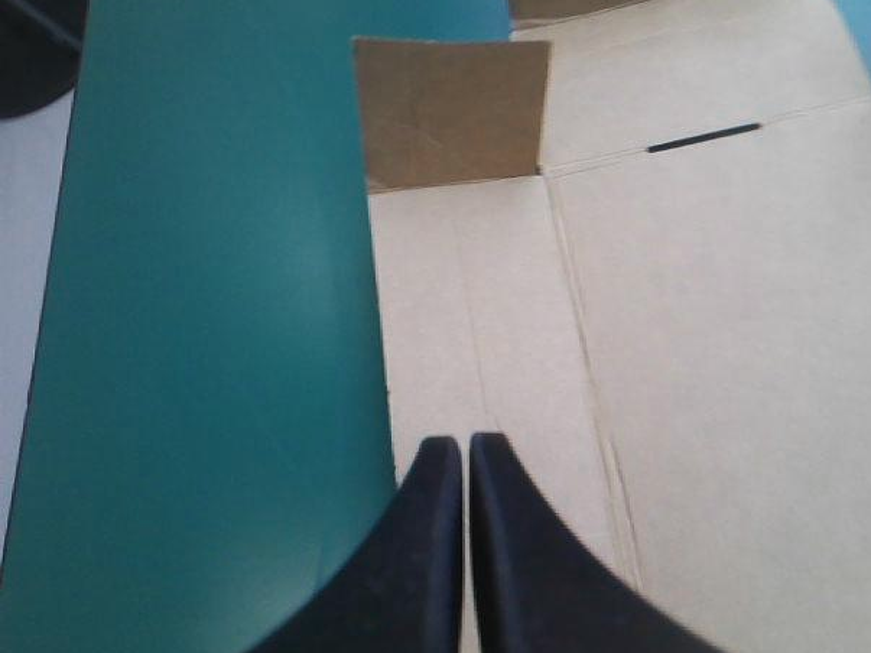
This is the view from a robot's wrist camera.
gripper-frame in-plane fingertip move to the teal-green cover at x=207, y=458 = Left: 13.4 cm, then down: 14.6 cm.
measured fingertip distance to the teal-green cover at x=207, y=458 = 30.6 cm.
